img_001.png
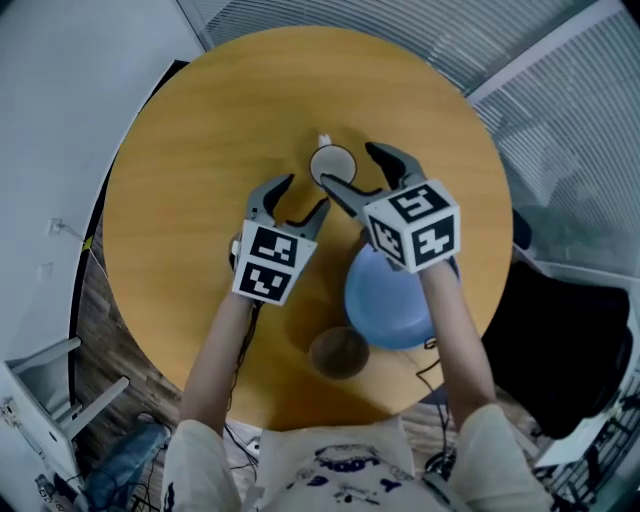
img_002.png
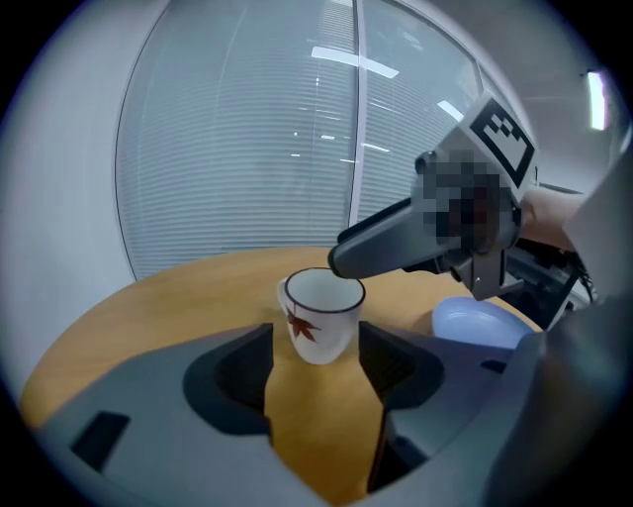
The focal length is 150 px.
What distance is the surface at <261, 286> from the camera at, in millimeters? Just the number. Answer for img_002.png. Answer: 316
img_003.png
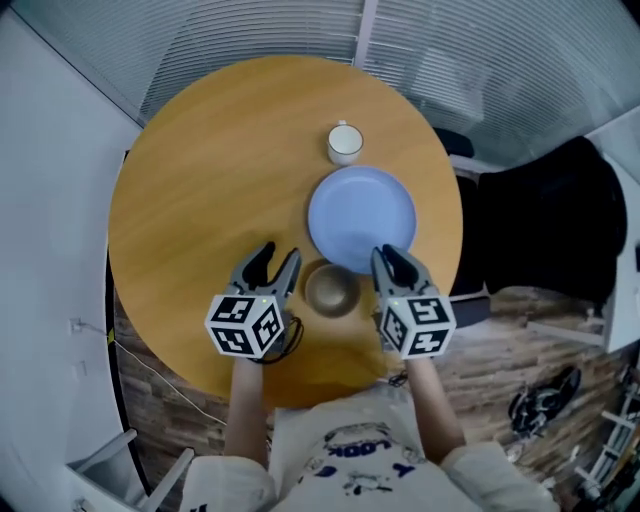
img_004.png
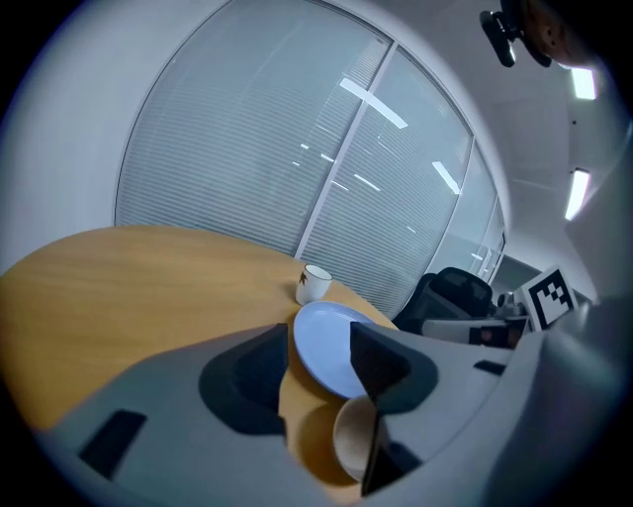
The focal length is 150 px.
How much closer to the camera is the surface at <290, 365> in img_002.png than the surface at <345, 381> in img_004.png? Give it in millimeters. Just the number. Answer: 41
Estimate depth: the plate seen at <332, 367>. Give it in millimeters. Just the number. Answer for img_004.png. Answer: 215
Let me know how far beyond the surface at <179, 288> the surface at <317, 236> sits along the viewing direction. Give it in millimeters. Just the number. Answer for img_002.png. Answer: 300
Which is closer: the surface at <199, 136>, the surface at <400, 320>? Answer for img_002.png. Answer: surface at <400, 320>
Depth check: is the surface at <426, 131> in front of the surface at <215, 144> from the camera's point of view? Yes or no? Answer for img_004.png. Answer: No
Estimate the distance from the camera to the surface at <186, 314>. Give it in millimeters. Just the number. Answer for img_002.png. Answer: 206
